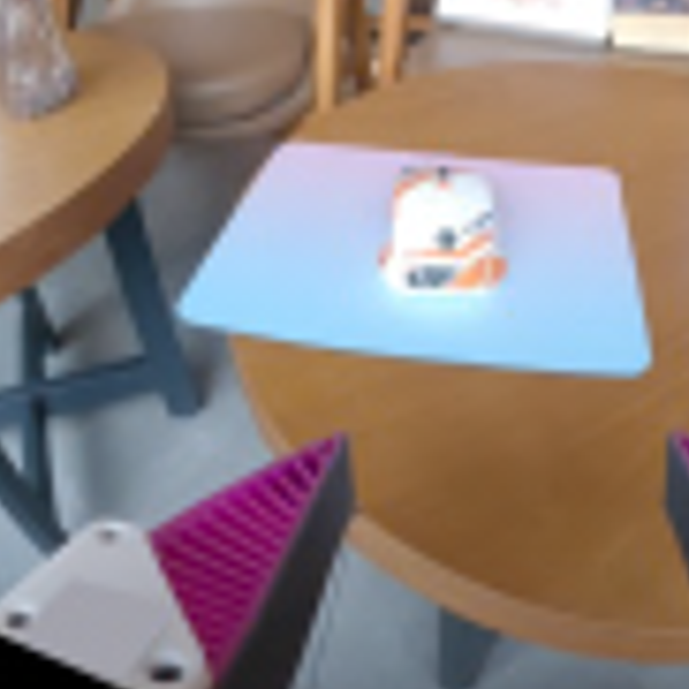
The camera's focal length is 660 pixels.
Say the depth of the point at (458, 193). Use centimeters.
Around 37.1 cm.

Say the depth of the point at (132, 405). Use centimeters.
Around 98.6 cm.

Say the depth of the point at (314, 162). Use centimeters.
Around 48.9 cm.

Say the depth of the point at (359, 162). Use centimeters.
Around 48.7 cm.

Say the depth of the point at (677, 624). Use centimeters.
Around 22.7 cm.

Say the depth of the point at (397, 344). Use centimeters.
Around 35.2 cm.

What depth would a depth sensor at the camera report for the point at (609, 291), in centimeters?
Around 36.9 cm.

